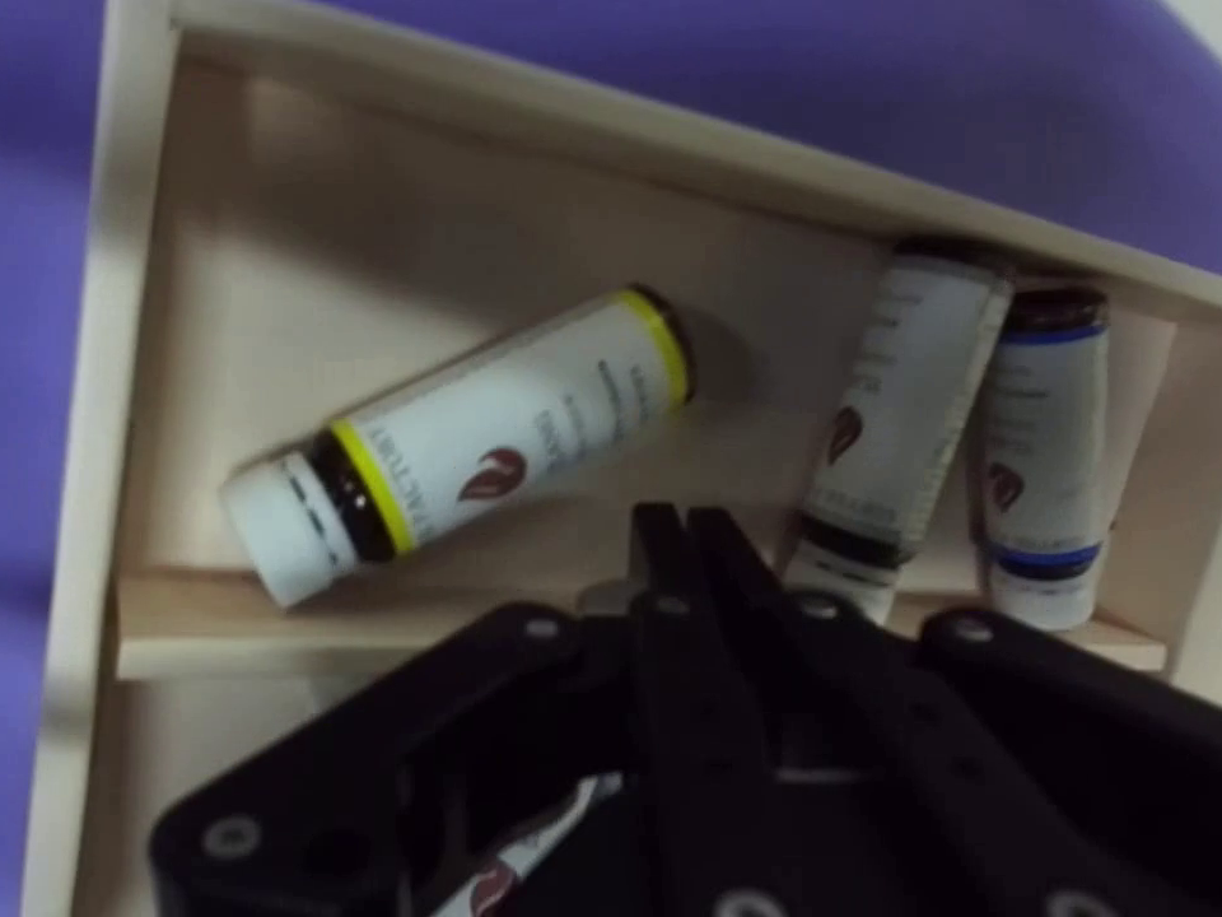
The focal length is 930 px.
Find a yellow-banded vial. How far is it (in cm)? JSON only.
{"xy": [512, 427], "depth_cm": 15.0}
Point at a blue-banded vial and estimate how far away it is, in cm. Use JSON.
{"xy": [1045, 447], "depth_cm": 20.6}
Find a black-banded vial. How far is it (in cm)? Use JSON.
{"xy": [891, 409], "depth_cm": 18.7}
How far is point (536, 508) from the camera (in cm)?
17.6
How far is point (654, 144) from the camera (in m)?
0.149
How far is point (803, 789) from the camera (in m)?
0.094
